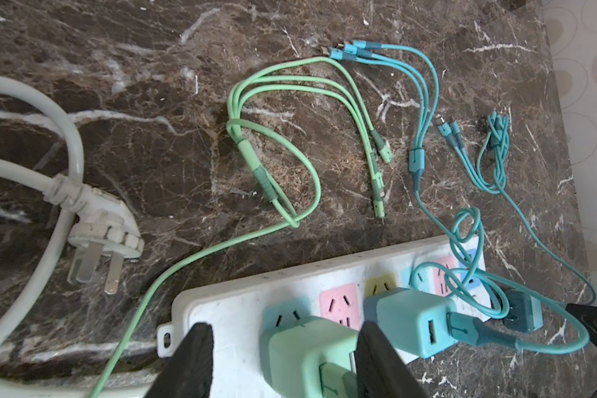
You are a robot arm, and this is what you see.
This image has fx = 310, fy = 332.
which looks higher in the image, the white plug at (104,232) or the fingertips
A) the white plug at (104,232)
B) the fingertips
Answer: A
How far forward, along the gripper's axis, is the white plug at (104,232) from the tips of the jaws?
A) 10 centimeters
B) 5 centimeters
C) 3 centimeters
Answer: B
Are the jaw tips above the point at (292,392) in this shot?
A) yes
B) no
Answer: A
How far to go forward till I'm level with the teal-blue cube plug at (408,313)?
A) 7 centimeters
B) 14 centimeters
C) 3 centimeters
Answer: A
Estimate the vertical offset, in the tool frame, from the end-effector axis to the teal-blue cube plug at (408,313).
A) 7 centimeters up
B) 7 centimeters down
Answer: B
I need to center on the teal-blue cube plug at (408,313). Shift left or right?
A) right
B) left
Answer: A
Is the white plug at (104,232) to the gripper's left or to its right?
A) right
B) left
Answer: B
